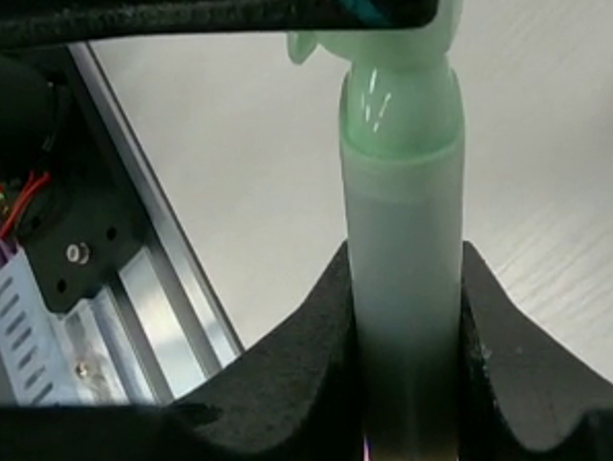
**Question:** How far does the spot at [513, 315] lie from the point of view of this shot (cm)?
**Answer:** 10.7 centimetres

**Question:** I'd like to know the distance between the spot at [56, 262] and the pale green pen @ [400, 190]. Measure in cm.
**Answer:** 34.9 centimetres

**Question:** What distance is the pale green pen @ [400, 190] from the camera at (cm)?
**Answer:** 8.7 centimetres

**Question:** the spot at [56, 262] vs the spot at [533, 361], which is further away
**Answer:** The spot at [56, 262]

